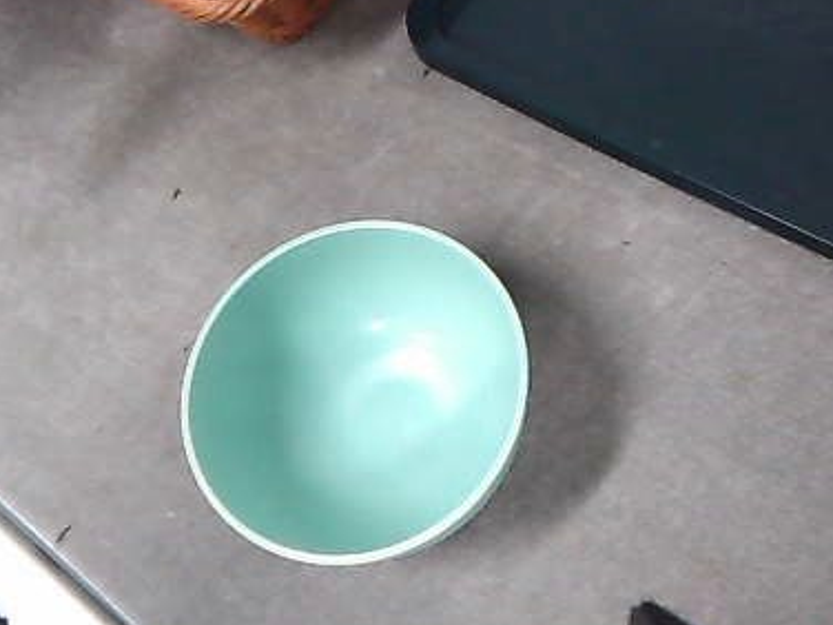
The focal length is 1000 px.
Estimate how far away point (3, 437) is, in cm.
44.5
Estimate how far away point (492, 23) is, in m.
0.42
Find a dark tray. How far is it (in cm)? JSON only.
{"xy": [780, 41], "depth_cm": 37.6}
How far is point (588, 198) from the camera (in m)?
0.39
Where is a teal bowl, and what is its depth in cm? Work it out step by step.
Position in the image: (357, 369)
Endpoints: (182, 393), (526, 393)
Span in pixels = 526 - 182 = 344 px
True span ≈ 12.1 cm
Depth = focal length · true span / span in pixels = 1000 · 12.1 / 344 = 35.2 cm
